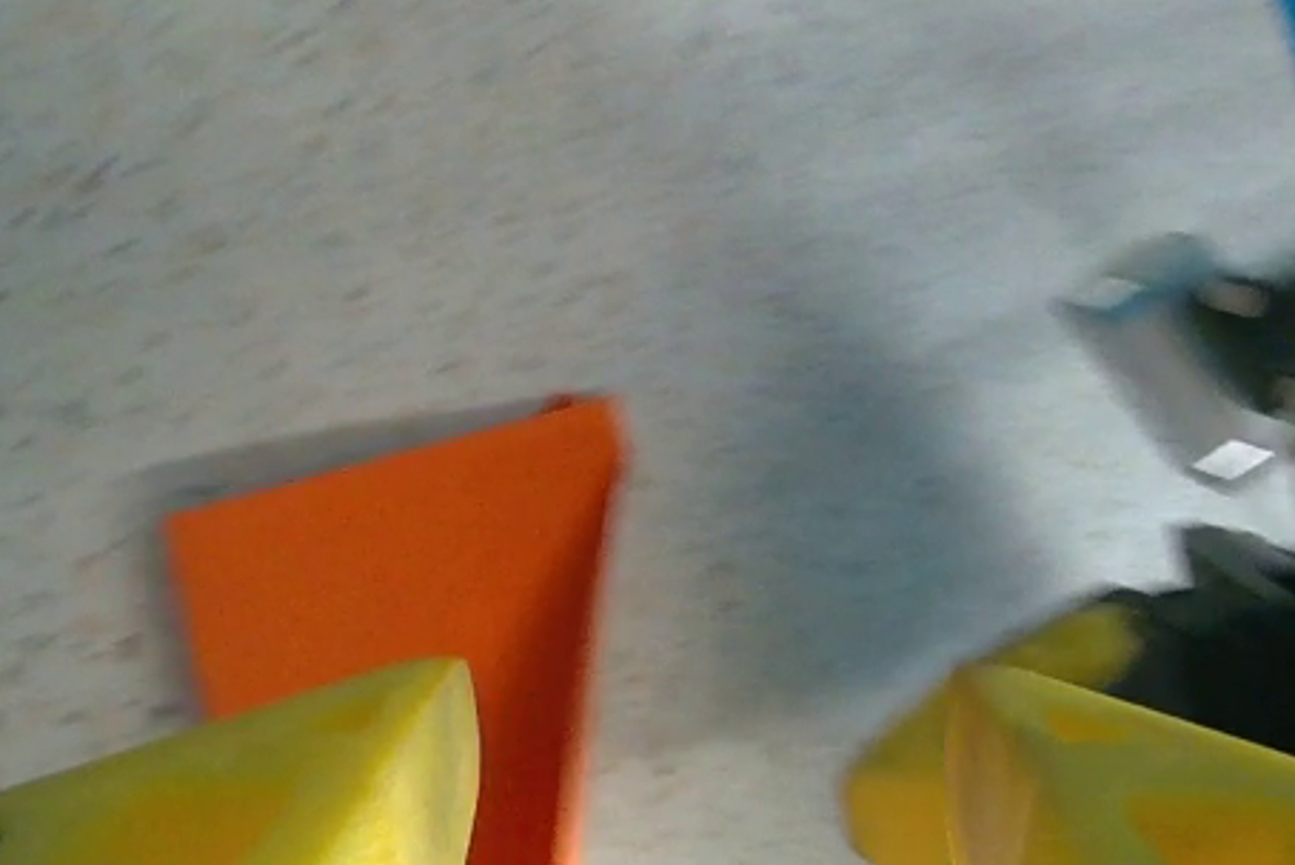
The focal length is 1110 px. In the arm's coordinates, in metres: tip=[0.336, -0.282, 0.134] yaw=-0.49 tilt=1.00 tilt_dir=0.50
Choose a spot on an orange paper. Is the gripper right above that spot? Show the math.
Orange paper: pixel (460, 546)
Where the gripper would land: (237, 693)
Offset right in the image ≈ 0.038 m
Offset up in the image ≈ 0.026 m
Image right, in the arm's axes = (cos(yaw), sin(yaw)) = (cos(-0.49), sin(-0.49)) = (0.882, -0.471)
Image up, in the arm's axes = (-sin(yaw), cos(yaw)) = (0.471, 0.882)
Move = offset right × image right + offset up × image up = 0.038 × (0.882, -0.471) + 0.026 × (0.471, 0.882) = (0.046, 0.005) m
Goal = tip + move = (0.336, -0.282) + (0.046, 0.005) = (0.382, -0.277) m
Distance to move = √(0.046² + 0.005²) = 0.046 m
Lined up (within 0.02 m)? 0.046 ≥ 0.02, so no
